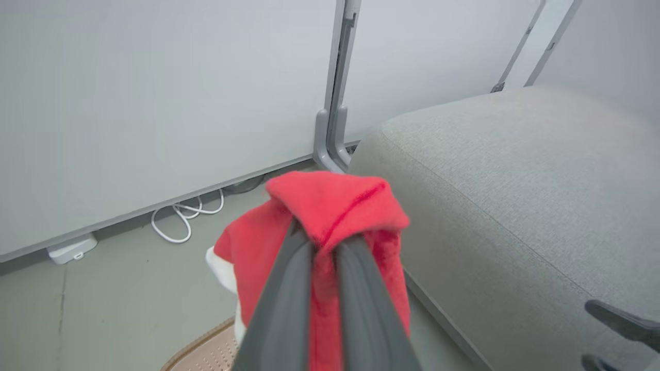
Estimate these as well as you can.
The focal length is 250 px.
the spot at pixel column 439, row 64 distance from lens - 38.4 inches
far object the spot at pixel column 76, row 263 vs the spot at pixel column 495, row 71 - the spot at pixel column 495, row 71
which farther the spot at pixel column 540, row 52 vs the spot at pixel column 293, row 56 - the spot at pixel column 540, row 52
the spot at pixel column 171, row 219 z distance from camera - 27.9 inches
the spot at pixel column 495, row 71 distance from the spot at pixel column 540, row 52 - 7.6 inches
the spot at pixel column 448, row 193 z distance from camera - 16.7 inches
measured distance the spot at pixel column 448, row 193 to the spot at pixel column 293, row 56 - 19.1 inches
